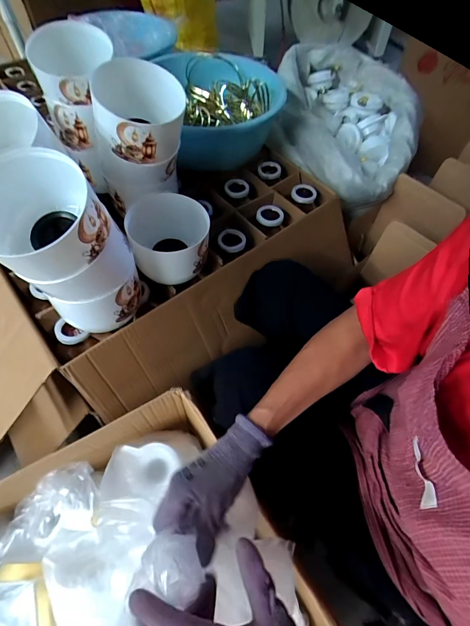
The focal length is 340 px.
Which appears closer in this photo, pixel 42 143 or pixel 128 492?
pixel 42 143

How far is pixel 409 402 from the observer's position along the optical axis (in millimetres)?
333

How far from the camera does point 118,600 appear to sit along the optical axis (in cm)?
46.3

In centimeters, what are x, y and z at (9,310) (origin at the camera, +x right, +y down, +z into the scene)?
(-39.6, -0.4, 59.6)

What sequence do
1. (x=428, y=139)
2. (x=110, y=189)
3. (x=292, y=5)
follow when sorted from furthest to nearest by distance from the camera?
(x=292, y=5) → (x=428, y=139) → (x=110, y=189)

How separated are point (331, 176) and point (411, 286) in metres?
0.580

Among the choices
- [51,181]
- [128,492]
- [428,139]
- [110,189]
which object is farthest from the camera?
[428,139]

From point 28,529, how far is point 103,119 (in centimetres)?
64.7

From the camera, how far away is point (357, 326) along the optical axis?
1.354ft

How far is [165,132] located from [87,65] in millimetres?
361

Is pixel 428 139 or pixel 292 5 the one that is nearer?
pixel 428 139

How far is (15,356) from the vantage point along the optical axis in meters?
0.581

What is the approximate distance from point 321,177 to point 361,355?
1.856ft

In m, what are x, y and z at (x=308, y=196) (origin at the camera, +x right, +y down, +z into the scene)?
(0.172, -0.271, 0.792)

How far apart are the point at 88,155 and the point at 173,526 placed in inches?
26.35

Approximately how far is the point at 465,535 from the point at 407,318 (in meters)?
0.189

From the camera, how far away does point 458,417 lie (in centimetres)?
27.1

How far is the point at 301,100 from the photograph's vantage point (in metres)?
0.930

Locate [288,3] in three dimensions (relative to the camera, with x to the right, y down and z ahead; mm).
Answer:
(325, -1874, 2058)

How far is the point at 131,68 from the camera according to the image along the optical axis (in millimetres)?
519

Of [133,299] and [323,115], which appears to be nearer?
[133,299]

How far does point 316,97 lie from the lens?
990 millimetres

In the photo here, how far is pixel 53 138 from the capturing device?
499 millimetres
